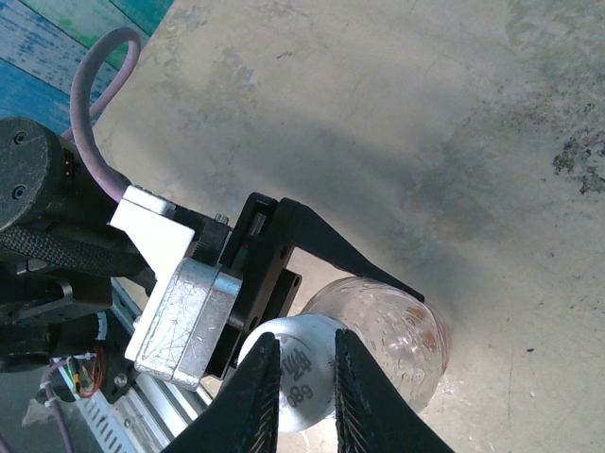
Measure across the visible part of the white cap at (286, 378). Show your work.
Real span ≈ 3.2 cm
Edges: (280, 432), (295, 315)
Apparent span = √((295 − 280)² + (432 − 315)²) = 118 px
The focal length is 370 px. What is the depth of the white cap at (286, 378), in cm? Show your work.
Depth = focal length × real span / apparent span = 370 × 3.2 / 118 = 10.0 cm
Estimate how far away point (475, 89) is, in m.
0.358
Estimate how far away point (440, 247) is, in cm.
33.9
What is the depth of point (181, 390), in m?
0.422
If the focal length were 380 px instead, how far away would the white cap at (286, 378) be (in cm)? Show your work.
Depth = focal length × real span / apparent span = 380 × 3.2 / 118 = 10.3 cm
